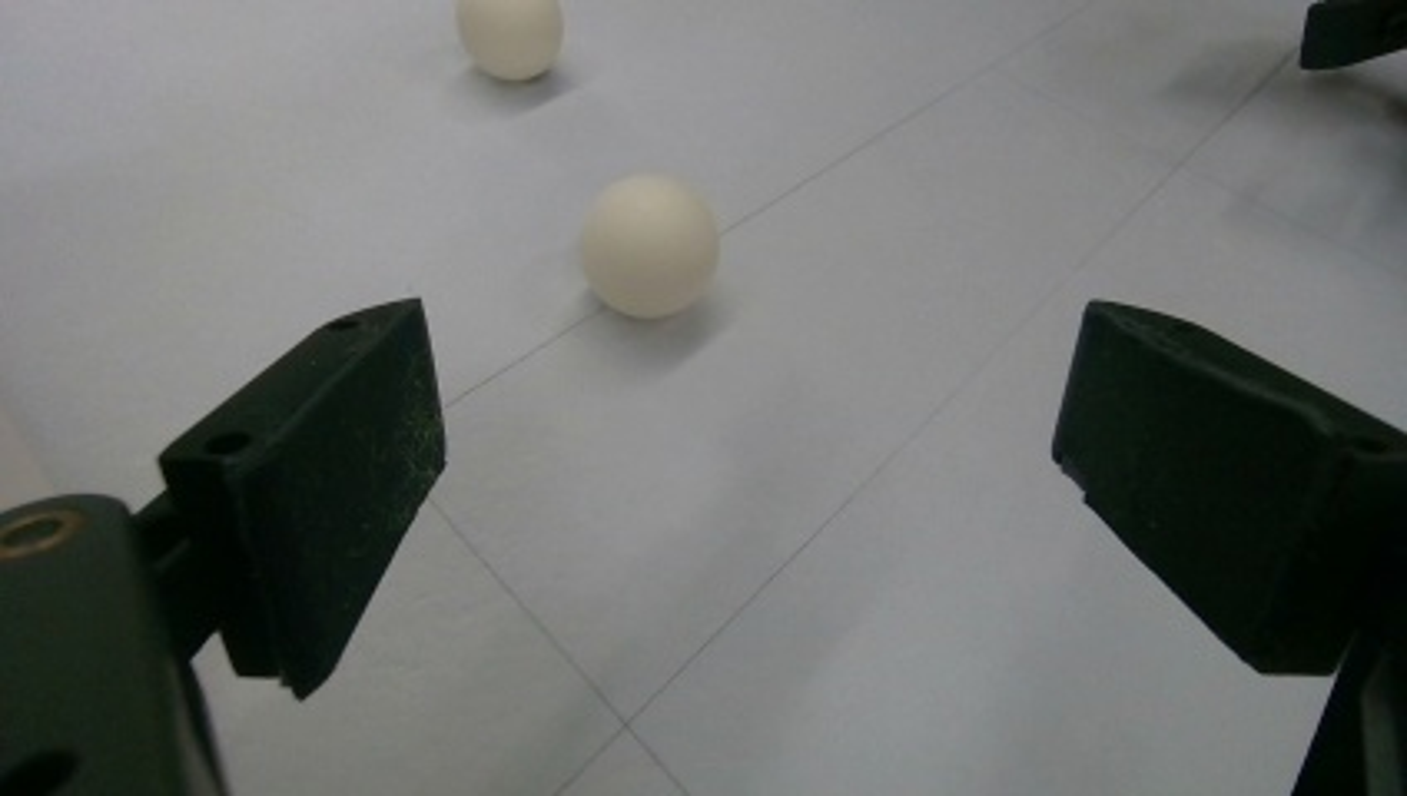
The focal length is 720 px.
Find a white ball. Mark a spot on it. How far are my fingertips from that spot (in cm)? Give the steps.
Where the fingertips would meet: at (734, 366), depth ≈ 10.8 cm
White ball: at (652, 227), depth ≈ 18.9 cm
Forward = object depth − fingertip depth = 18.9 − 10.8 = 8.1 cm
Right of the fingertips ≈ -1.8 cm
Down from the fingertips ≈ -4.0 cm
Total distance = √(forward² + right² + down²) = √(8.1² + (-1.8)² + (-4.0)²) = 9.2 cm
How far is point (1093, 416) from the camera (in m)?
0.091
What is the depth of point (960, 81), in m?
0.321
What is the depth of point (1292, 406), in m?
0.066
